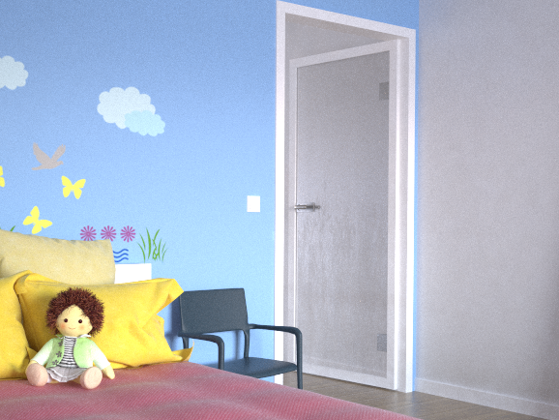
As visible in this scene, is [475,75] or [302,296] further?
[302,296]

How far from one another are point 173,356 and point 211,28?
5.65 feet

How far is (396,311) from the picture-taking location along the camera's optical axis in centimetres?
503

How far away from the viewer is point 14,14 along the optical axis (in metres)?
3.56

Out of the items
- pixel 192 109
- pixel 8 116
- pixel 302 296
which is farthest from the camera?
pixel 302 296

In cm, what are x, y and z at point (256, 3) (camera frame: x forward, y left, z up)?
(433, 11, 103)

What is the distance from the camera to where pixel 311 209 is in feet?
18.2

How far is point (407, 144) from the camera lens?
16.4 feet

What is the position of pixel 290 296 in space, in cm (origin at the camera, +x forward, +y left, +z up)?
(569, -7, -58)

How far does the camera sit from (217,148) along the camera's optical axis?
4.18 metres

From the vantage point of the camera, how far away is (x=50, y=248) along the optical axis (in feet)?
10.9

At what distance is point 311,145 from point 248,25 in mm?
1422

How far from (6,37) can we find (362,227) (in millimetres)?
2486

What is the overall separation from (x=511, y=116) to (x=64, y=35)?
7.61 ft

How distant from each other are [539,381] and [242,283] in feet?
5.30

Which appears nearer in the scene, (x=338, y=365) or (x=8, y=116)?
(x=8, y=116)

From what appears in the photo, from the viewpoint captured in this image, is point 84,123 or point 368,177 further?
point 368,177

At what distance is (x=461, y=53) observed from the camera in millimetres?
4811

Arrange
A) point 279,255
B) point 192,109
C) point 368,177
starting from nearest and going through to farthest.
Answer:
point 192,109 → point 279,255 → point 368,177

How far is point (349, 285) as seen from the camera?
17.4ft

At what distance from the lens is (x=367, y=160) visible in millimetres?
5218

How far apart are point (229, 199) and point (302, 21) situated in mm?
1106

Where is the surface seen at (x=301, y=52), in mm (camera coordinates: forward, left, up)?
(5924, -150, 1079)
